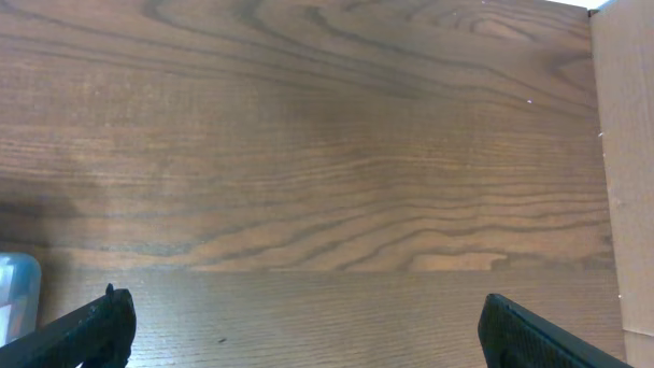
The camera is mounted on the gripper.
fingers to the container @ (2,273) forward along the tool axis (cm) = 12.4
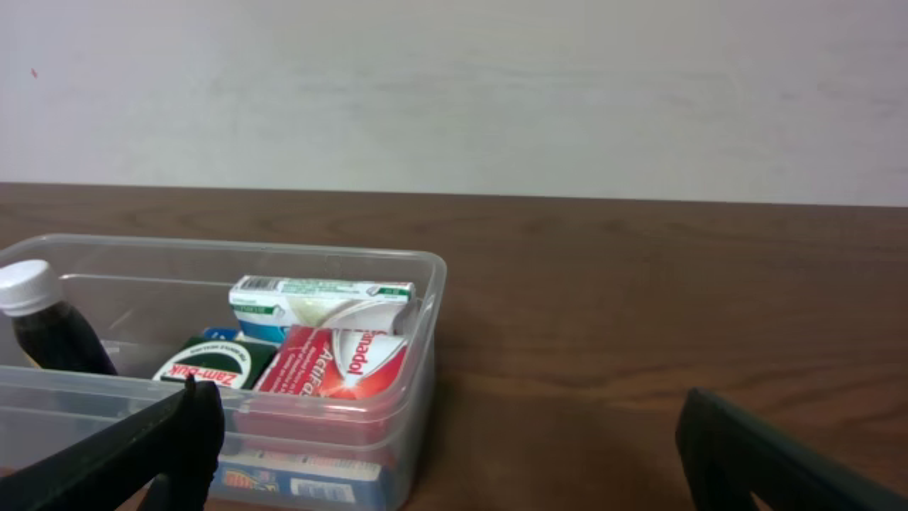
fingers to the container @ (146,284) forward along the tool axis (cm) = 22.6
